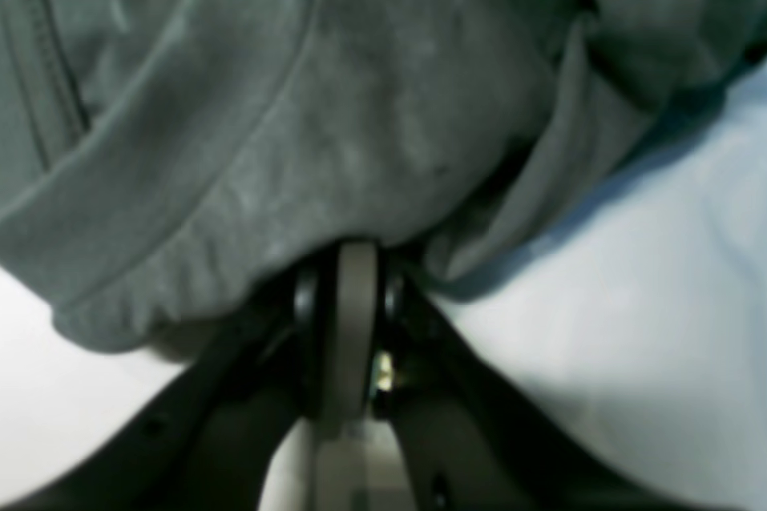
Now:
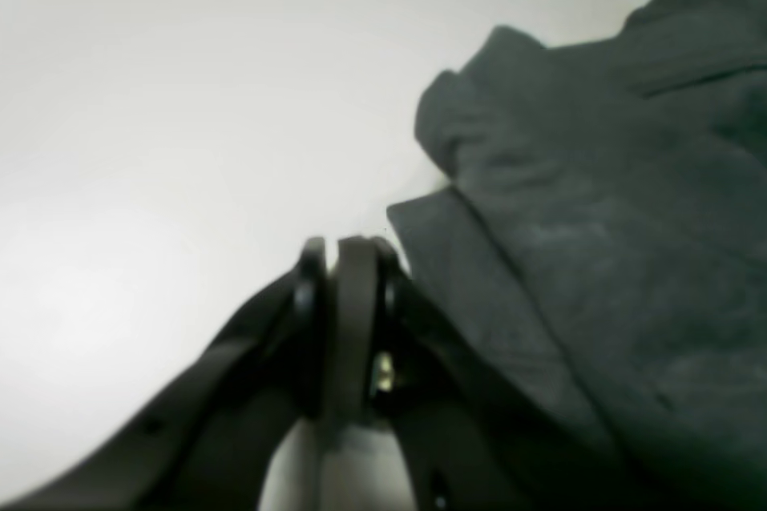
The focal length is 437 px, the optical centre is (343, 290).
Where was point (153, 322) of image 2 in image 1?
out of view
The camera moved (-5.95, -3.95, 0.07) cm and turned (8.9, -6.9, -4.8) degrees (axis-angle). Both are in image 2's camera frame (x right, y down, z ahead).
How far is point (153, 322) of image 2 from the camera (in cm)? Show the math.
In image 1: out of view, so can't triangulate
Depth ≈ 15.0 cm
